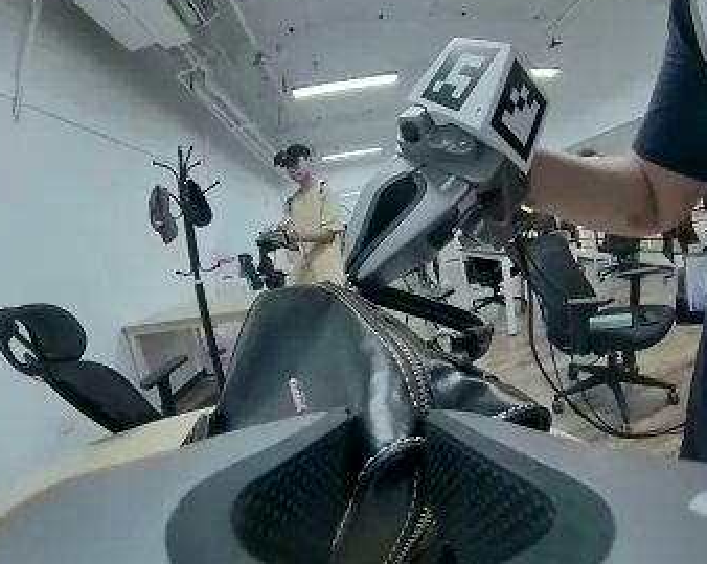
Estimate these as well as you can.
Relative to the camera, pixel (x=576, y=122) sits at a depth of 408 cm.
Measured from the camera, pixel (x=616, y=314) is 125 cm away.
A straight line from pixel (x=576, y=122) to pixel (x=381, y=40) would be 347 cm long.
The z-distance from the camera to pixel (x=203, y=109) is 337 cm.
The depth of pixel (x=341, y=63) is 369 cm.
